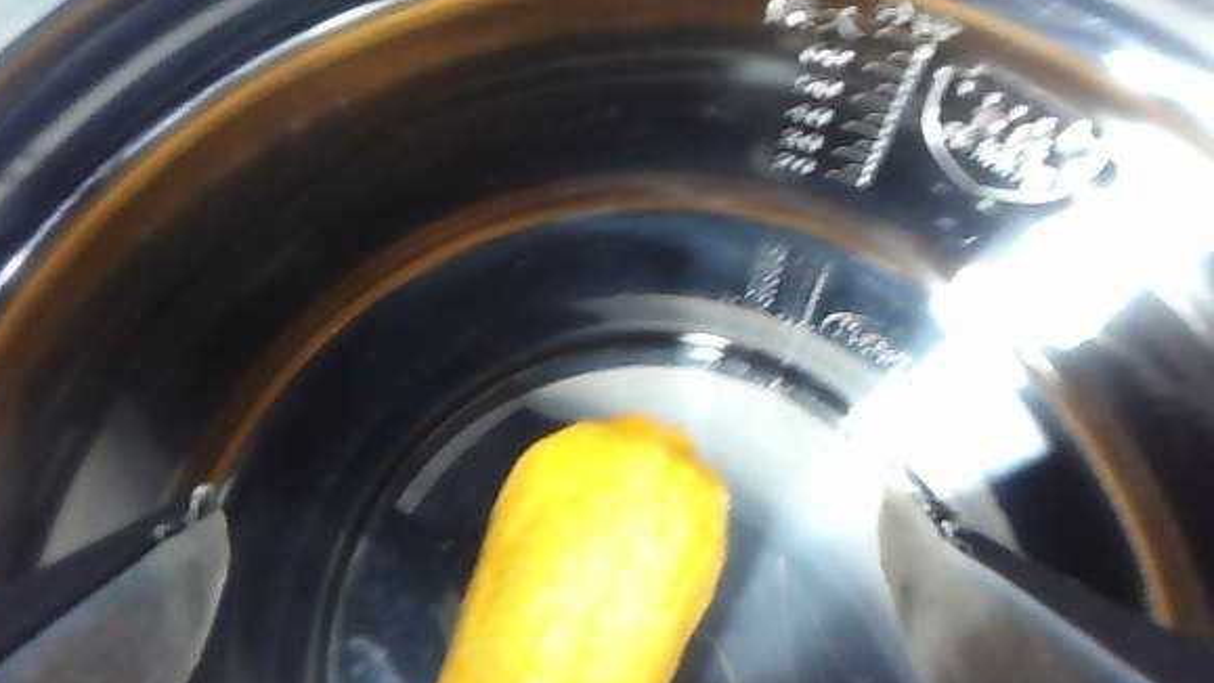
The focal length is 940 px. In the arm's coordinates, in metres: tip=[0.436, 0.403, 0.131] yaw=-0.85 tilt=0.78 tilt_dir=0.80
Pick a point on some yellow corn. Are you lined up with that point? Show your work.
Yellow corn: at (586, 610)
Going straight down, the gripper lands at: (567, 541)
Gap right in the picture ≈ 0.003 m
Gap up in the picture ≈ -0.010 m
Picture right, in the arm's axes = (cos(yaw), sin(yaw)) = (cos(-0.85), sin(-0.85)) = (0.660, -0.751)
Picture up, in the arm's axes = (-sin(yaw), cos(yaw)) = (0.751, 0.660)
Move = gap right * picture right + gap up * picture up = 0.003 * (0.660, -0.751) + (-0.010) * (0.751, 0.660) = (-0.006, -0.009) m
New position = tip + move = (0.436, 0.403) + (-0.006, -0.009) = (0.430, 0.394) m
Length of the move = sqrt((-0.006)^2 + (-0.009)^2) = 0.011 m
Lined up (within 0.02 m)? 0.011 < 0.02, so yes
